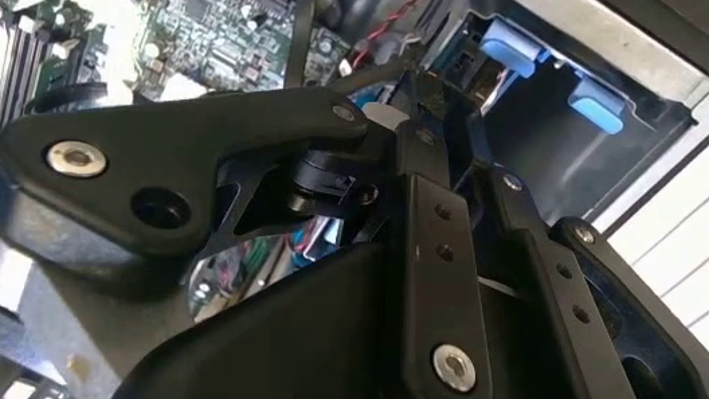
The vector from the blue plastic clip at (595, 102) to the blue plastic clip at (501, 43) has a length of 3.1 cm.
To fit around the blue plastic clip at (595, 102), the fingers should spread 1.0 cm.
